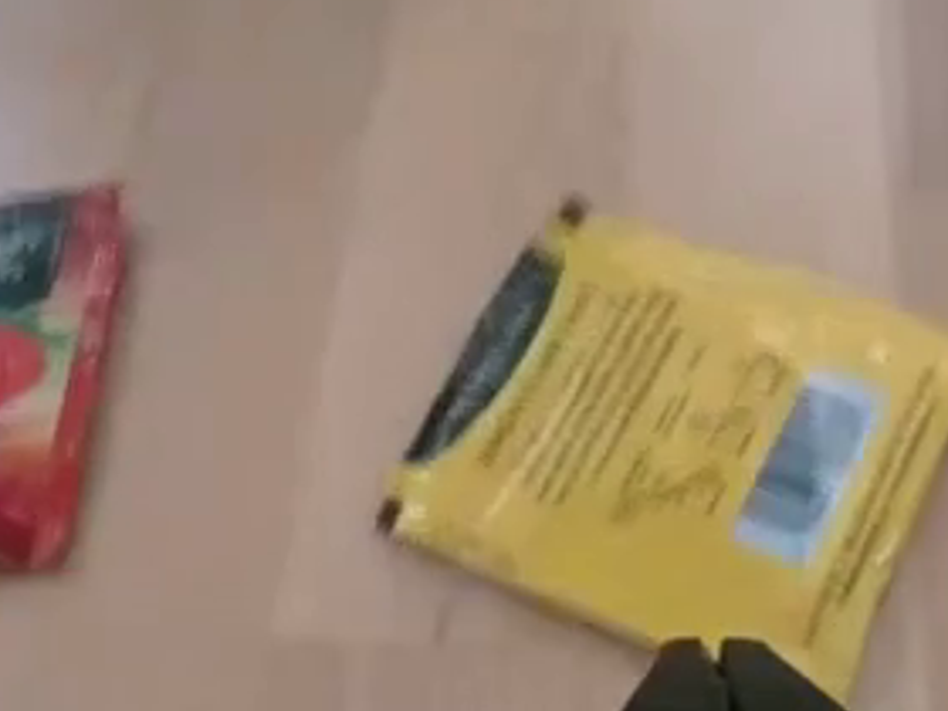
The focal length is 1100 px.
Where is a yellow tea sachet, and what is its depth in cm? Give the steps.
Location: (695, 414)
Endpoints: (465, 345), (906, 535)
Size in the image = √((906 − 465)² + (535 − 345)²) = 480 px
True size ≈ 7.5 cm
Depth = focal length × true size / size in the image = 1100 × 7.5 / 480 = 17.2 cm
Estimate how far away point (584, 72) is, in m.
0.206
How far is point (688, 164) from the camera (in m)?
0.193
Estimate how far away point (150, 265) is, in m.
0.198
